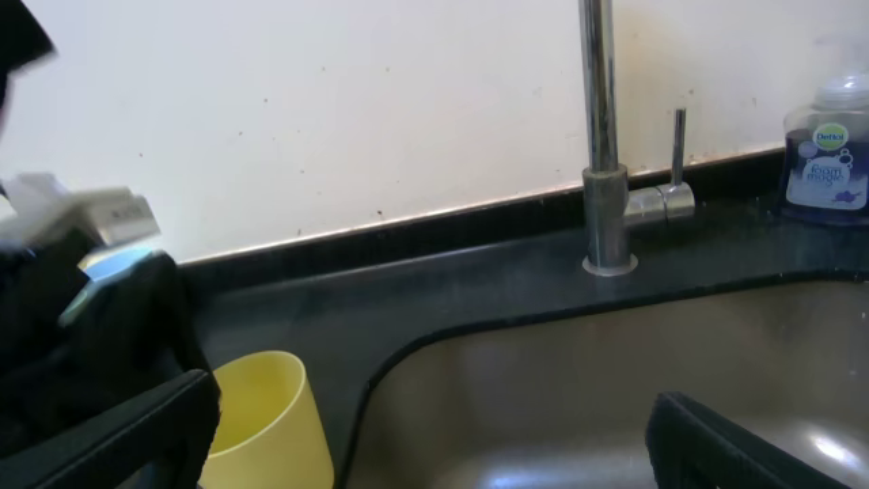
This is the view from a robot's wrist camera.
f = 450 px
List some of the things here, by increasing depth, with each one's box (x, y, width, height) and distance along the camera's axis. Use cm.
1. yellow cup: [200, 352, 134, 137], 21.0 cm
2. metal faucet: [580, 0, 115, 277], 37.5 cm
3. soap dispenser bottle: [778, 41, 91, 184], 39.1 cm
4. metal sink: [348, 283, 521, 206], 39.4 cm

